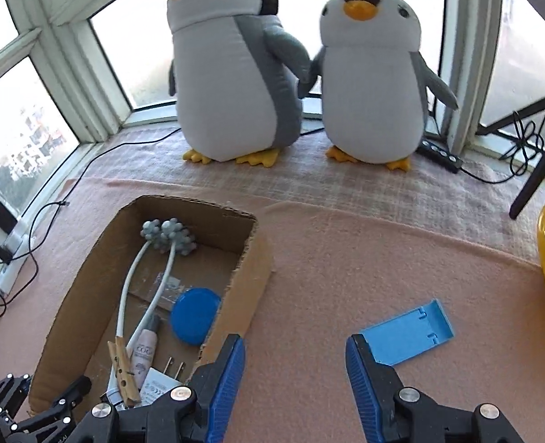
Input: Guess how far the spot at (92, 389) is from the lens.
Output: ~20.2 centimeters
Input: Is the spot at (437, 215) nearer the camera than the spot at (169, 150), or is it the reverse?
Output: the spot at (437, 215)
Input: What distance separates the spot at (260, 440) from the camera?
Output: ~16.0 centimeters
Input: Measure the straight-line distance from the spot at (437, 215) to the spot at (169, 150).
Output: ~41.5 centimeters
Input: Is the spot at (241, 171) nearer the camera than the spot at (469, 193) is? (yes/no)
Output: no
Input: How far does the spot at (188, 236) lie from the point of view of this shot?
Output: ~27.4 centimeters
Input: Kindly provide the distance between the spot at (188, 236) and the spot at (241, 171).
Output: ~12.5 centimeters
